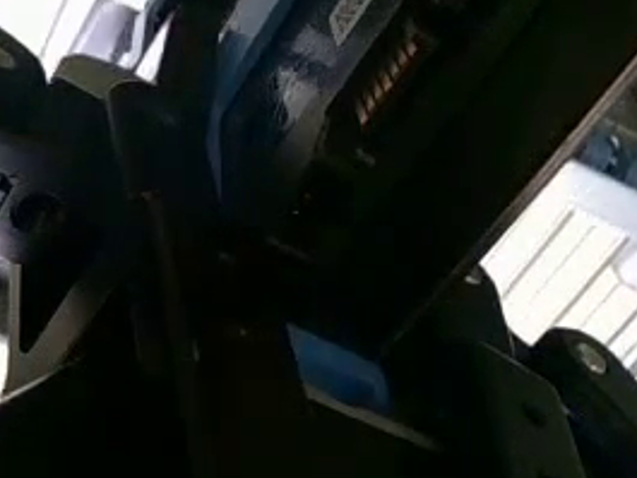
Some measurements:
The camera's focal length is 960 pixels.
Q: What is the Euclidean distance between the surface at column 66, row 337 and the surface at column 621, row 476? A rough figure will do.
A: 64 millimeters or so.
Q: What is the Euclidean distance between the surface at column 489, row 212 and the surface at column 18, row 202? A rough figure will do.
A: 53 millimeters or so.
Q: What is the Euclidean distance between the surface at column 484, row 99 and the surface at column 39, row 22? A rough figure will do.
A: 393 millimeters or so.
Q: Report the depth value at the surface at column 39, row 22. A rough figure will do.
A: Roughly 450 millimeters from the viewpoint.
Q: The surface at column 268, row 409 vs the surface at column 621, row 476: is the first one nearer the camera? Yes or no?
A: Yes
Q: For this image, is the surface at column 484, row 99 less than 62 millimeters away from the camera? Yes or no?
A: No
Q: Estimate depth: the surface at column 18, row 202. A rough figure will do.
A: Estimated at 107 millimeters.
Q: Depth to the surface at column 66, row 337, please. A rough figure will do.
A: Looks like 102 millimeters.
